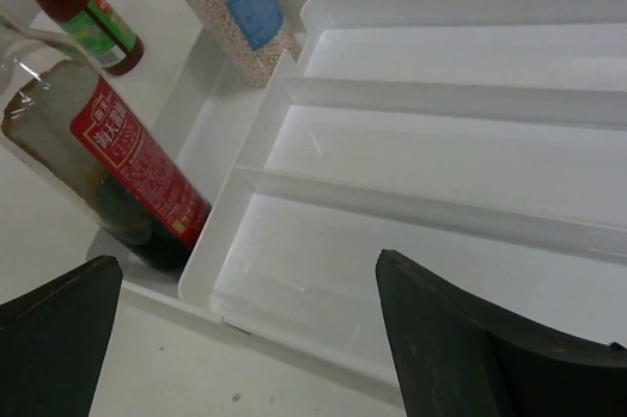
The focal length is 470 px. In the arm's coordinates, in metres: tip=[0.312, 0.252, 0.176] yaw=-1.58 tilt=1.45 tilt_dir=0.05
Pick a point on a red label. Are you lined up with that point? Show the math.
Red label: at (141, 166)
Where the gripper would land if lowered vertically: (371, 367)
Offset right in the image ≈ -0.092 m
Offset up in the image ≈ 0.098 m
Image right, in the arm's axes = (cos(yaw), sin(yaw)) = (cos(-1.58), sin(-1.58)) = (-0.009, -1.000)
Image up, in the arm's axes = (-sin(yaw), cos(yaw)) = (1.000, -0.009)
Move = offset right * image right + offset up * image up = -0.092 * (-0.009, -1.000) + 0.098 * (1.000, -0.009) = (0.099, 0.091) m
Goal = tip + move = (0.312, 0.252) + (0.099, 0.091) = (0.411, 0.343) m
Length of the move = sqrt(0.099^2 + 0.091^2) = 0.134 m
Lined up (within 0.02 m)? 0.134 >= 0.02, so no
